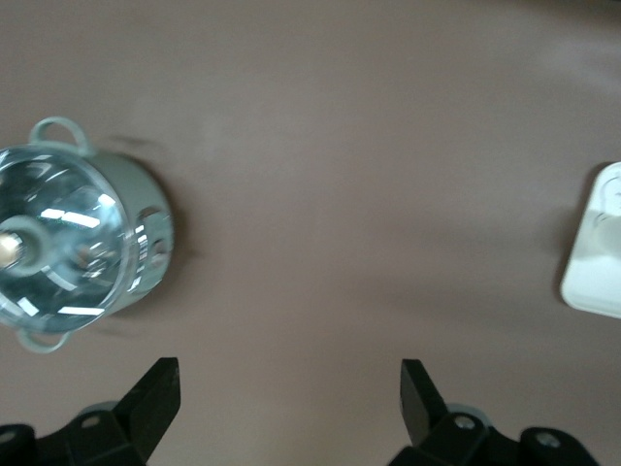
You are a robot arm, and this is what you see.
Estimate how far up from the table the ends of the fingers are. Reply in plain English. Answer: To bring its tips level with the table, the hand must descend 42.1 centimeters.
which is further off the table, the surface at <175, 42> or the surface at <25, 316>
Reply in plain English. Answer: Of the surface at <175, 42> and the surface at <25, 316>, the surface at <25, 316> is higher.
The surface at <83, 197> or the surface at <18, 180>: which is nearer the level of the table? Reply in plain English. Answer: The one that's lower is the surface at <83, 197>.
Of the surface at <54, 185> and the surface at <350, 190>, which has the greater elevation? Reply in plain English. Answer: Of the surface at <54, 185> and the surface at <350, 190>, the surface at <54, 185> is higher.
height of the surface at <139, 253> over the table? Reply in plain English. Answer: The surface at <139, 253> is 11.4 centimeters above the table.
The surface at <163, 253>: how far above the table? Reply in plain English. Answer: Relative to the table, the height of the surface at <163, 253> is 7.3 centimeters.
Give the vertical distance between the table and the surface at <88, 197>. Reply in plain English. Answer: Relative to the table, the height of the surface at <88, 197> is 5.4 centimeters.
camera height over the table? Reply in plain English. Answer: The camera is 57.4 centimeters above the table.
